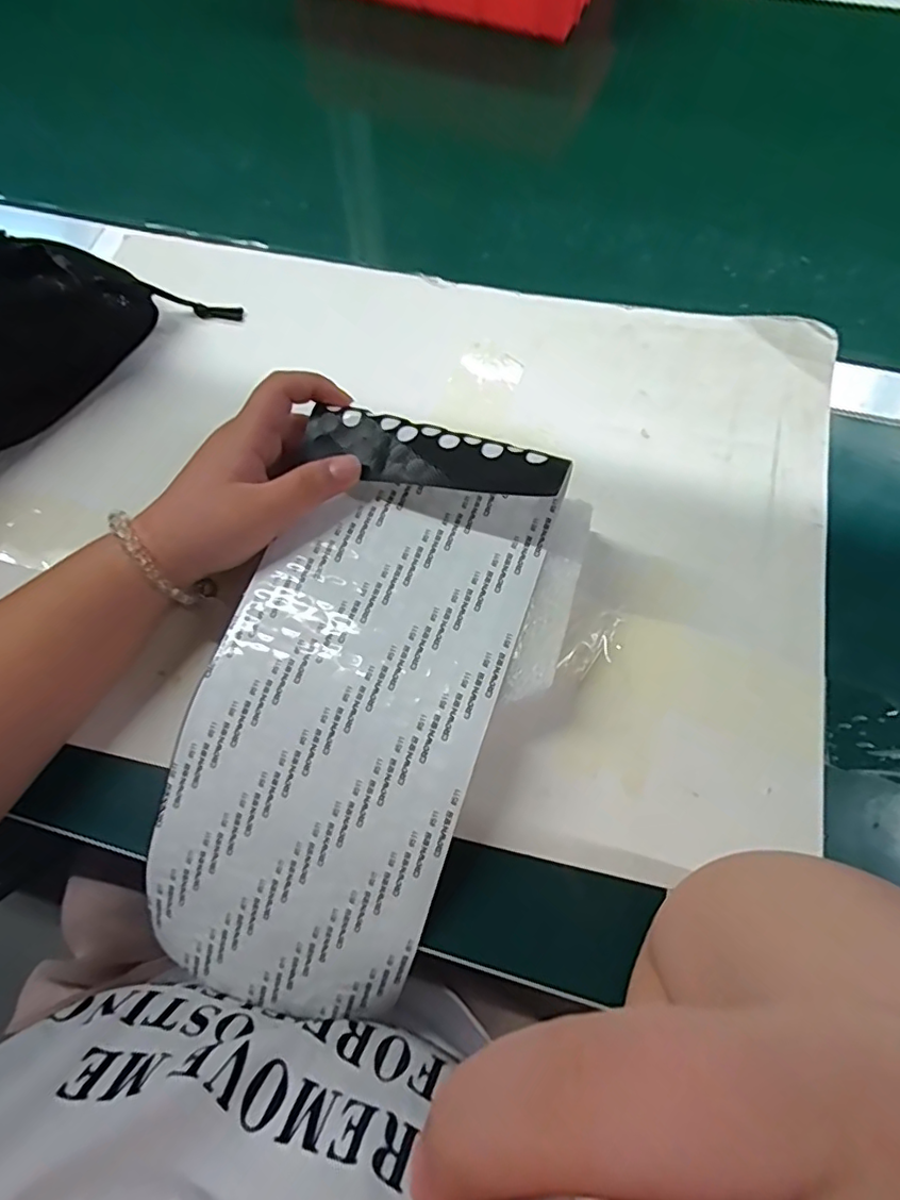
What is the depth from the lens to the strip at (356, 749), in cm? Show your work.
Edges: (438, 427), (244, 1001)
Real size across the view ≈ 28.8 cm
Apparent size = √((438 - 244)² + (1001 - 427)²) = 606 px
Focal length ≈ 600 px
Depth = focal length · real size / apparent size = 600 · 28.8 / 606 = 28.5 cm
